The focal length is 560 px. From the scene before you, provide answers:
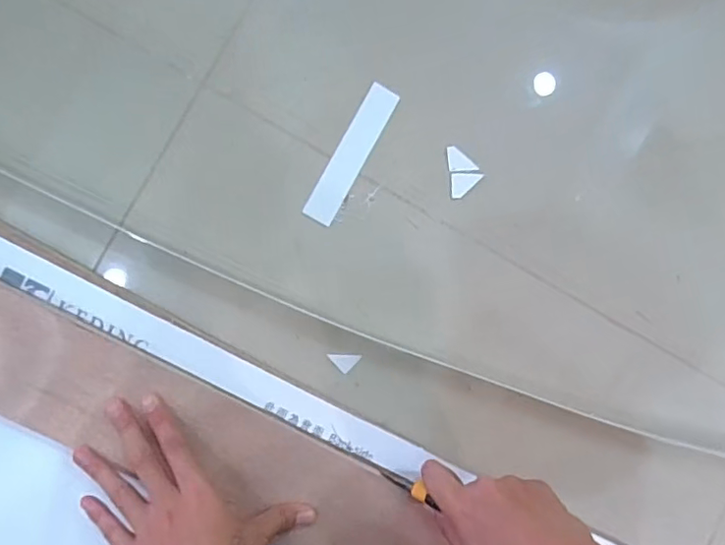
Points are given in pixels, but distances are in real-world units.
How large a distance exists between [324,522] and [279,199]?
26.0cm

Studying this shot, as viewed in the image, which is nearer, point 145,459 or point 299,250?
point 145,459

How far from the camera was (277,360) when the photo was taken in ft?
1.510

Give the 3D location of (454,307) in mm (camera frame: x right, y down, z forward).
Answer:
(80, 31, 490)

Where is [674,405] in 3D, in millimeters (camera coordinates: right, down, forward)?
(287, 122, 514)

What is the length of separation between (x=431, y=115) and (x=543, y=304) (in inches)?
7.76

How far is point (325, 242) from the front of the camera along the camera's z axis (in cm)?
47.0

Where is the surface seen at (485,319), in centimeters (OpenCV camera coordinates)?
(11.0, 4.2, 49.8)

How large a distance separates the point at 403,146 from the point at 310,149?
0.079 metres

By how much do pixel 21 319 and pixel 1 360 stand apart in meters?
0.032

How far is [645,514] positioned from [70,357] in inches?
20.13

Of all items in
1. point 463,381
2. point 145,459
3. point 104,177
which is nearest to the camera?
point 145,459

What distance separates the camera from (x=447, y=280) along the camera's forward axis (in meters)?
0.489

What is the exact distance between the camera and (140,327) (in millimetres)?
439

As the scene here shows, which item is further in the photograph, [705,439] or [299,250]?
[705,439]

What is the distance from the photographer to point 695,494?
1.700 ft

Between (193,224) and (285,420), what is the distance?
17.5 cm

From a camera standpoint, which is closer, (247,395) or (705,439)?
(247,395)

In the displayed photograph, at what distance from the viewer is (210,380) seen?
44.4 cm

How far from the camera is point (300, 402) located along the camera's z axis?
0.458 metres

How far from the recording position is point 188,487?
1.251 feet

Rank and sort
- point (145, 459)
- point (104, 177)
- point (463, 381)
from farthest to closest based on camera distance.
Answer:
point (463, 381), point (104, 177), point (145, 459)

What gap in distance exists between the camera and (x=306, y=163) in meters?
0.468
